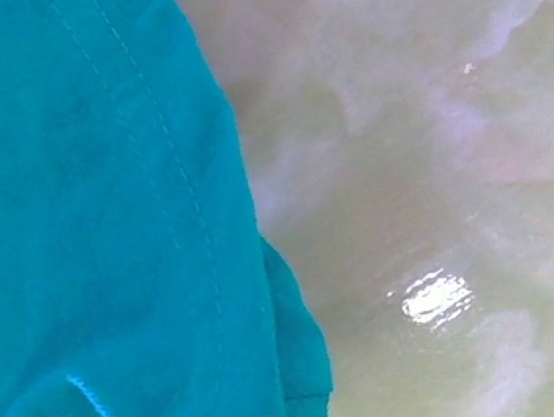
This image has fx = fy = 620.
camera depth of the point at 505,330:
120 millimetres.
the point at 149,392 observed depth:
106 millimetres.
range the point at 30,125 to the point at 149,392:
51 millimetres.
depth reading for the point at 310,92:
110 millimetres.
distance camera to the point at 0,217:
105 millimetres.
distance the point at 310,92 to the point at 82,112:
39 millimetres.
